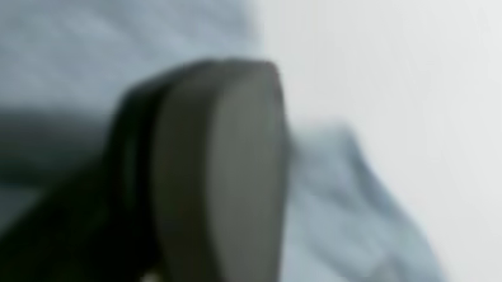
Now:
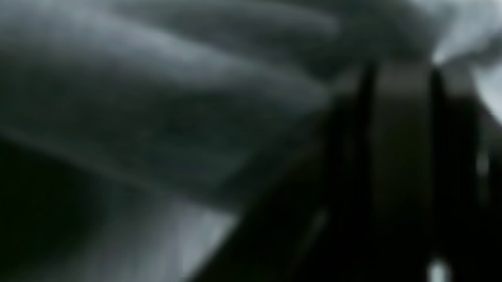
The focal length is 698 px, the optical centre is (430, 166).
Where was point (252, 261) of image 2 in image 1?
on the gripper
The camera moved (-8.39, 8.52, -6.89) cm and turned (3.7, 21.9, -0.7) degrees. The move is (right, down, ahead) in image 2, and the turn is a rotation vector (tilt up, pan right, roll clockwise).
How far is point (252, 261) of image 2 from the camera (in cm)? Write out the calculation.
Match in image 1: it moves with the camera, so can't triangulate
Depth by eye ≈ 7.8 cm
